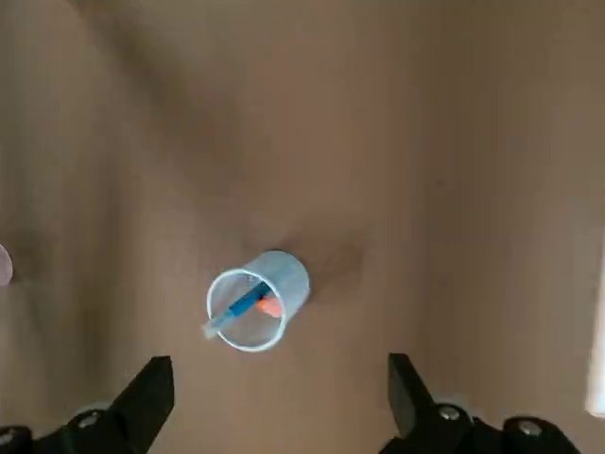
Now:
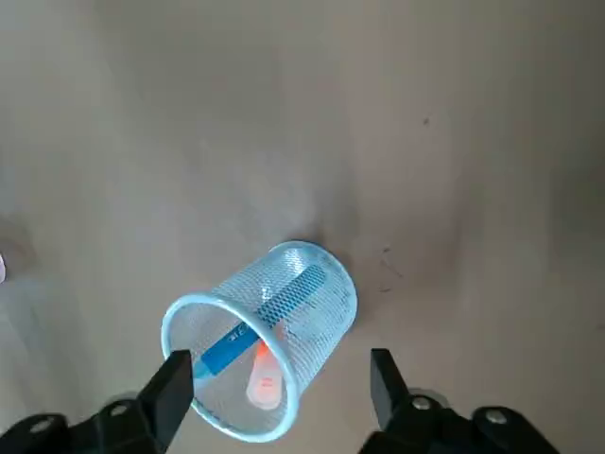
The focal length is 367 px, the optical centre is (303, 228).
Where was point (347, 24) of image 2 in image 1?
[312, 141]
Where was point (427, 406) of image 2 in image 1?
on the gripper
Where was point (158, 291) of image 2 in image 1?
[170, 287]
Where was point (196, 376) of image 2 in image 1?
[225, 318]
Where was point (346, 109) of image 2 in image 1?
[309, 181]
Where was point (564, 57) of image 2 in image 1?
[405, 171]
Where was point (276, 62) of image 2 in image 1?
[273, 153]
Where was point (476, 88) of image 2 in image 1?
[371, 179]
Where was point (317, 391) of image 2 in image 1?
[281, 347]
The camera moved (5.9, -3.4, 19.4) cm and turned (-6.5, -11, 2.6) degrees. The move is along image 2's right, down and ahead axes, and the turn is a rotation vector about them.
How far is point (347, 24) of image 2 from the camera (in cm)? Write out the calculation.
Match in image 1: (312, 141)
Lens distortion: small
With the camera's turn undone = (312, 141) rotated by (6.5, 11, -2.6) degrees = (380, 91)
Parallax in y = 91 - 24 = 67 px
Pixels from centre = 91 - 228 = -137 px
Depth = (focal length · move down - pixels from centre · move ahead) / parallax = (367 · (-3.4) - (-137) · 19.4) / 67 = (-1247.8 - (-2657.8)) / 67 = 1410 / 67 = 21.0 cm
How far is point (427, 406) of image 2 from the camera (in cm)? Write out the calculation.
Match in image 1: it moves with the camera, so can't triangulate
Depth by eye ≈ 9.8 cm
